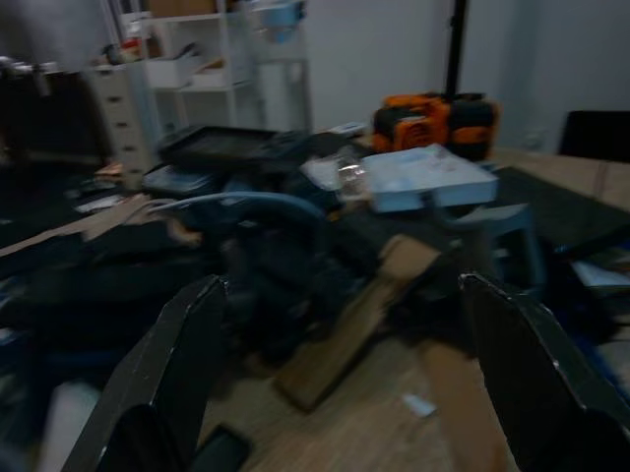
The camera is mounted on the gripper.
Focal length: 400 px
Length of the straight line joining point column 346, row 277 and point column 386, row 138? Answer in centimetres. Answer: 40.3 centimetres.
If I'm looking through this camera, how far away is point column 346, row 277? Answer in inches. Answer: 11.6 inches.
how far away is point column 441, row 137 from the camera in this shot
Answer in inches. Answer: 23.3 inches.
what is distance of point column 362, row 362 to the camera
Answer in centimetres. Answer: 29.0 centimetres.
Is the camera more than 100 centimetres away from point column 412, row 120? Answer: No.
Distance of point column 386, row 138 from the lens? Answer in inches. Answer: 25.2 inches.
